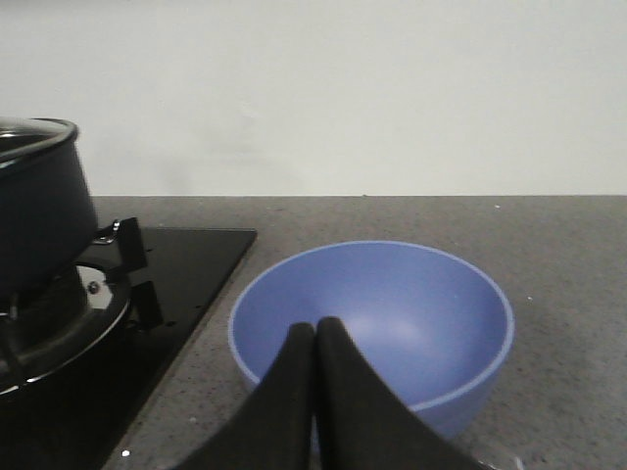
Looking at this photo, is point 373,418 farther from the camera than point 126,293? No
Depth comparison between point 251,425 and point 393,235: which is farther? Point 393,235
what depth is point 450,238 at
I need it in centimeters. 47.0 centimeters
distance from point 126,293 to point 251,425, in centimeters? 36.4 centimeters
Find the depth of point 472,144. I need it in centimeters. 53.8 centimeters
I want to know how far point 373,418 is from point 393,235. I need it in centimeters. 41.9 centimeters
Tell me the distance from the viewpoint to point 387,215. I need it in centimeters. 52.7 centimeters
